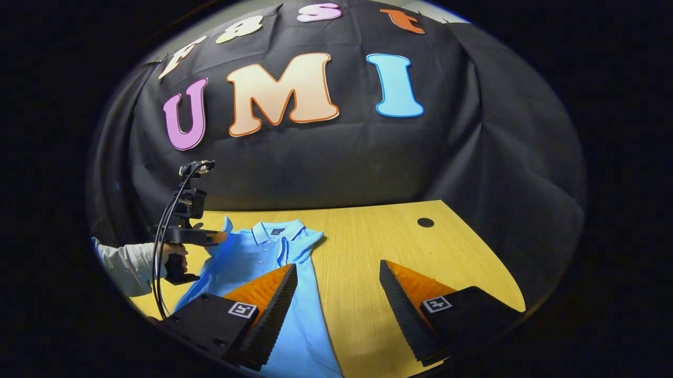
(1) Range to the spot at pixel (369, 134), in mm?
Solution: Maybe 485 millimeters.
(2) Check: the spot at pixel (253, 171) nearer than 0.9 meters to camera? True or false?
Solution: true
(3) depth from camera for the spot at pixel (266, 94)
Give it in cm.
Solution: Its depth is about 40.5 centimeters.
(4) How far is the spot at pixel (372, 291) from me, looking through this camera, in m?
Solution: 0.270 meters, roughly.
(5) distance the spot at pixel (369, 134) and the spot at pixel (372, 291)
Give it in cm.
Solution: About 47.8 centimeters, straight-line.
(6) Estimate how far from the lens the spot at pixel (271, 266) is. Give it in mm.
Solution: About 334 millimeters.
